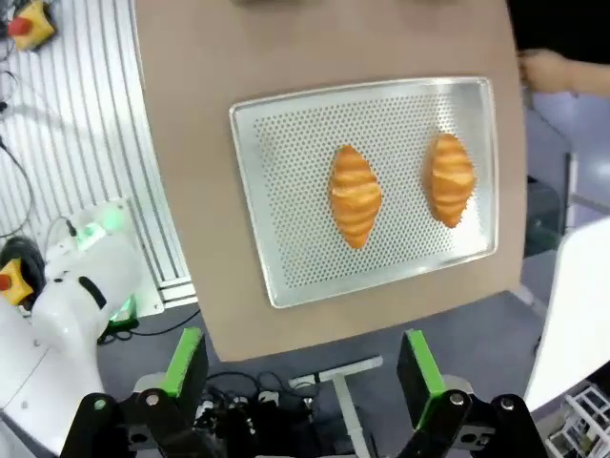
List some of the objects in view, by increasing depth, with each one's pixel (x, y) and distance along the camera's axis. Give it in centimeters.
- golden brown croissant: [355, 194], 45.1 cm
- perforated metal tray: [286, 145], 46.3 cm
- golden brown croissant: [449, 175], 46.4 cm
- yellow emergency stop button: [13, 286], 52.3 cm
- white chair: [575, 343], 73.0 cm
- white metal stand: [336, 375], 168.1 cm

